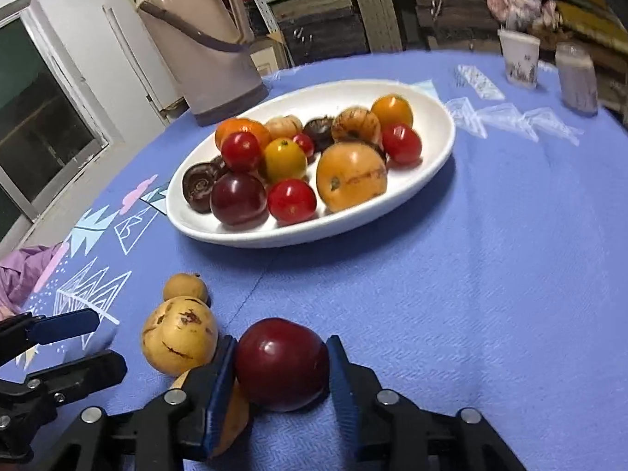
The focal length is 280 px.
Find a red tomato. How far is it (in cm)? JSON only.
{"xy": [290, 202], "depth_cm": 16.7}
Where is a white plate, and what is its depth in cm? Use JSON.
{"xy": [329, 98], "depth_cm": 28.6}
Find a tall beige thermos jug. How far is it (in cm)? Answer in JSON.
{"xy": [204, 48], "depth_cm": 35.2}
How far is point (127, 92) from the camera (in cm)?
112.4
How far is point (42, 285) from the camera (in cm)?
32.6
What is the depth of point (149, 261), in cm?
24.5
